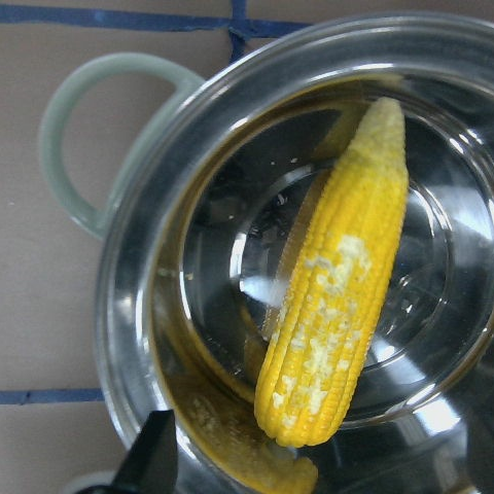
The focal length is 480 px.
Query: Can you tell me the distance from the gripper's fingers to the corn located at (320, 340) in cm? Roughly is fine. Write numbers in words.
Result: Seven centimetres.
